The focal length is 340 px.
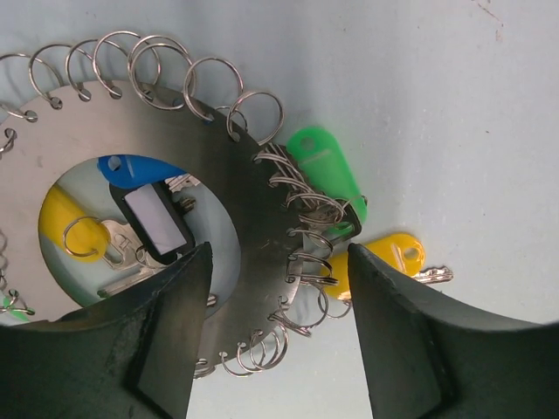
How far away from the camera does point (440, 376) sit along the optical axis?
0.213 feet

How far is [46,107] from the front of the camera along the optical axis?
0.130 m

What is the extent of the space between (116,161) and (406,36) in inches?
4.78

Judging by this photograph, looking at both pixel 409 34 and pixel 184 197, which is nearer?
pixel 409 34

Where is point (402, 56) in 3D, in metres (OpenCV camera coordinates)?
(0.045, -0.058, 0.126)

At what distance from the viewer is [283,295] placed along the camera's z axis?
16.1cm

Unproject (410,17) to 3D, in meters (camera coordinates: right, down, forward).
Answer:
(0.046, -0.070, 0.122)

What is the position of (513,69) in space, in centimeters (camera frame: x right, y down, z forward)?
(8.8, -5.4, 12.8)

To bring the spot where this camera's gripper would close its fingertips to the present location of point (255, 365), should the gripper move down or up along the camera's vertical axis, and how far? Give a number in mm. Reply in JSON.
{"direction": "down", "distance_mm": 65}

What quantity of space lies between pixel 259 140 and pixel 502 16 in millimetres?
99

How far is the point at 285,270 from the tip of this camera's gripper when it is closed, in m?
0.010

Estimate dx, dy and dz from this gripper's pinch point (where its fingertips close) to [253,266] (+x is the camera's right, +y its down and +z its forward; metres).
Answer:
(-0.011, 0.007, 0.004)

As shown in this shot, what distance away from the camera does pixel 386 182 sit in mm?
145

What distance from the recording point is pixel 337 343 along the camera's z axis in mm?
178

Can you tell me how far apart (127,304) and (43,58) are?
103 millimetres

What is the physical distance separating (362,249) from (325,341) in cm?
6.7

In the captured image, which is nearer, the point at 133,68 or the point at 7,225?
the point at 133,68

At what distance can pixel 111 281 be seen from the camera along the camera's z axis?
163 mm

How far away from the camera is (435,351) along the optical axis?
0.219 feet

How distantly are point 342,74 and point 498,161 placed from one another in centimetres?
7.5

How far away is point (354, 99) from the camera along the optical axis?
0.132 m

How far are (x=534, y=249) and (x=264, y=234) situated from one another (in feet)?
0.415

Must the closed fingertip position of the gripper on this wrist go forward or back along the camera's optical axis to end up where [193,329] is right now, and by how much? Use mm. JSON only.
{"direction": "back", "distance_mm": 29}

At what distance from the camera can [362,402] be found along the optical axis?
19.6 cm
